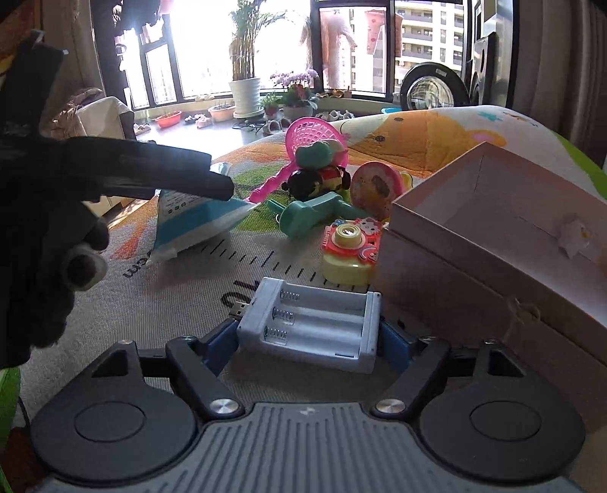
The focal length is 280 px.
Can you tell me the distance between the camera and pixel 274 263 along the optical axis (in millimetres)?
214

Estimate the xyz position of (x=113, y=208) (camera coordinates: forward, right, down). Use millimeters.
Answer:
(1329, -1119, -245)

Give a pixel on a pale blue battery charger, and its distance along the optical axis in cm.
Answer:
(311, 322), 12.2 cm

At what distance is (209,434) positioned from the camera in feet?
0.149

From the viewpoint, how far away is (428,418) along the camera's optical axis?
4.8 centimetres

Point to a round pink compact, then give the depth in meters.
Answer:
(376, 190), 0.236 meters

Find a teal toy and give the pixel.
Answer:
(311, 216)

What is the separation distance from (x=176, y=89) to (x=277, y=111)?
5.683ft

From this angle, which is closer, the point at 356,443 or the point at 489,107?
the point at 356,443

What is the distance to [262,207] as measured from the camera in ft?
0.885

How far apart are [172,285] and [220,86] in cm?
318.4

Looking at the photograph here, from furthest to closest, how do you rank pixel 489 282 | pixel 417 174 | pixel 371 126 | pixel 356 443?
pixel 371 126
pixel 417 174
pixel 489 282
pixel 356 443

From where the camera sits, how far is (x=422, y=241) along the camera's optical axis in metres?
0.150

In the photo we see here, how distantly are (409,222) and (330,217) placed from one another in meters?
0.109

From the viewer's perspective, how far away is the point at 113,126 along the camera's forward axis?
1.106 meters

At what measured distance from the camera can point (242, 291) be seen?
0.194 m

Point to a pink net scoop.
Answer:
[305, 129]

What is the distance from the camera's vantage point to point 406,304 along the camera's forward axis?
6.90 inches

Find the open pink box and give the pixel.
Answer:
(493, 243)

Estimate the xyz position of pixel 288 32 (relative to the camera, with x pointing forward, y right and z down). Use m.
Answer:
(2.039, -0.184, -2.036)

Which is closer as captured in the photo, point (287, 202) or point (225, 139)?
point (287, 202)

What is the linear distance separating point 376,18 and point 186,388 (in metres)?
2.777
